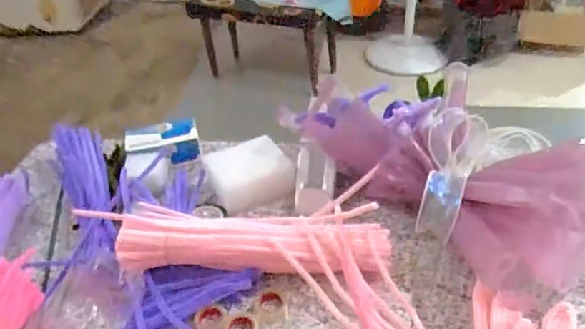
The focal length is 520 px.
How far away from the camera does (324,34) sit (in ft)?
7.427

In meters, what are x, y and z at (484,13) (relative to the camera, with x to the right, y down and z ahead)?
(0.858, -0.676, 2.330)

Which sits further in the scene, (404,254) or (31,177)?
(31,177)

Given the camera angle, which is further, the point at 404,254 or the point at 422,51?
the point at 422,51

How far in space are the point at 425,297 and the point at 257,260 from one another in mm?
188

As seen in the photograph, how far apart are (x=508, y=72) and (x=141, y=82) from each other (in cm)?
163.9

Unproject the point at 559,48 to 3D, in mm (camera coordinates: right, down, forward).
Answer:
(1184, -512, 2310)

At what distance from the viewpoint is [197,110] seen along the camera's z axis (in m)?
2.485

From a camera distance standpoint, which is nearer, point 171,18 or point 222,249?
point 222,249

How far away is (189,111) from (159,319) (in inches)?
77.93

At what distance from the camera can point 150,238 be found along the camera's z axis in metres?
0.559

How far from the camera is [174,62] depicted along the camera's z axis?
7.902ft

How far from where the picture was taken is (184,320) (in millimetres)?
548

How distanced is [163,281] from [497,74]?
2.105m

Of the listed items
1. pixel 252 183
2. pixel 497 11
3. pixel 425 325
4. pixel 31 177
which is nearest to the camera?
pixel 425 325

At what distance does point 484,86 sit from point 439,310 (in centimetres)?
194.2

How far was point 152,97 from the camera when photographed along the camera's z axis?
2395 millimetres

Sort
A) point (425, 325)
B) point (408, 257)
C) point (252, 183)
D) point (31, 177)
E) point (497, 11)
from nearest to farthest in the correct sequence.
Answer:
point (425, 325), point (408, 257), point (252, 183), point (31, 177), point (497, 11)

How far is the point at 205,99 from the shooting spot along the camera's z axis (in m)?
2.494

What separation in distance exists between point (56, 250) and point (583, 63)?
7.886ft

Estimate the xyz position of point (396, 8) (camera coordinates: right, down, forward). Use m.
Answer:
(0.503, -0.755, 2.518)

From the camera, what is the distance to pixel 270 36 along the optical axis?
253.5 centimetres

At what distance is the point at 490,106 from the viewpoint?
2262 millimetres
